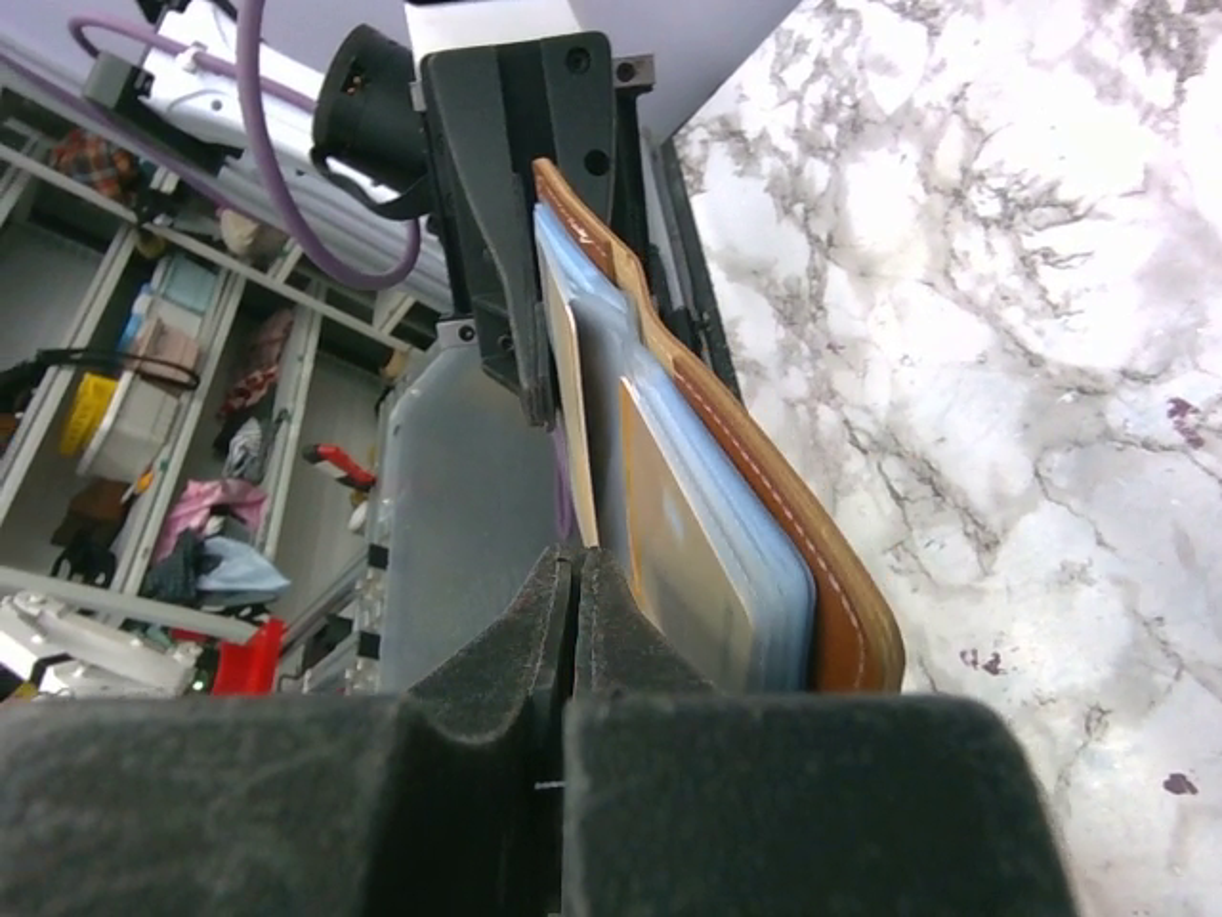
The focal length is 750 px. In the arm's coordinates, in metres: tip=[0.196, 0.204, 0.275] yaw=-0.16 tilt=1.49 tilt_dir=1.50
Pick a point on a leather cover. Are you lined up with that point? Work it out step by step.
Leather cover: pixel (774, 507)
Spot straight below the gripper: (1085, 751)
Gap right in the picture ~ 0.047 m (measured parallel to the ground, though from here the point appears left of the landing spot)
Gap up in the picture ~ -0.010 m (measured parallel to the ground, though from here the point appears above the landing spot)
Picture right, in the arm's axes = (cos(yaw), sin(yaw)) = (cos(-0.16), sin(-0.16)) = (0.987, -0.159)
Picture up, in the arm's axes = (-sin(yaw), cos(yaw)) = (0.159, 0.987)
Move = gap right * picture right + gap up * picture up = 0.047 * (0.987, -0.159) + (-0.010) * (0.159, 0.987) = (0.045, -0.017) m
Target = tip + move = (0.196, 0.204) + (0.045, -0.017) = (0.241, 0.187) m
Distance to move = sqrt(0.045**2 + (-0.017)**2) = 0.048 m
Lined up (within 0.02 m)? 0.048 >= 0.02, so no
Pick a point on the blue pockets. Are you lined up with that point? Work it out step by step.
Blue pockets: pixel (716, 554)
Spot straight below the gripper: (1085, 751)
Gap right in the picture ~ 0.039 m (measured parallel to the ground, though from here the point appears left of the landing spot)
Gap up in the picture ~ -0.015 m (measured parallel to the ground, though from here the point appears above the landing spot)
Picture right, in the arm's axes = (cos(yaw), sin(yaw)) = (cos(-0.16), sin(-0.16)) = (0.987, -0.159)
Picture up, in the arm's axes = (-sin(yaw), cos(yaw)) = (0.159, 0.987)
Move = gap right * picture right + gap up * picture up = 0.039 * (0.987, -0.159) + (-0.015) * (0.159, 0.987) = (0.036, -0.021) m
Target = tip + move = (0.196, 0.204) + (0.036, -0.021) = (0.232, 0.183) m
Distance to move = sqrt(0.036**2 + (-0.021)**2) = 0.042 m
Lined up (within 0.02 m)? 0.042 >= 0.02, so no
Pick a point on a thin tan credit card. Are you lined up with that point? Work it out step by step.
Thin tan credit card: pixel (569, 411)
Spot straight below the gripper: (1085, 751)
Gap right in the picture ~ -0.016 m
Gap up in the picture ~ 0.051 m
Picture right, in the arm's axes = (cos(yaw), sin(yaw)) = (cos(-0.16), sin(-0.16)) = (0.987, -0.159)
Picture up, in the arm's axes = (-sin(yaw), cos(yaw)) = (0.159, 0.987)
Move = gap right * picture right + gap up * picture up = -0.016 * (0.987, -0.159) + 0.051 * (0.159, 0.987) = (-0.008, 0.053) m
Target = tip + move = (0.196, 0.204) + (-0.008, 0.053) = (0.188, 0.257) m
Distance to move = sqrt((-0.008)**2 + 0.053**2) = 0.054 m
Lined up (within 0.02 m)? 0.054 >= 0.02, so no
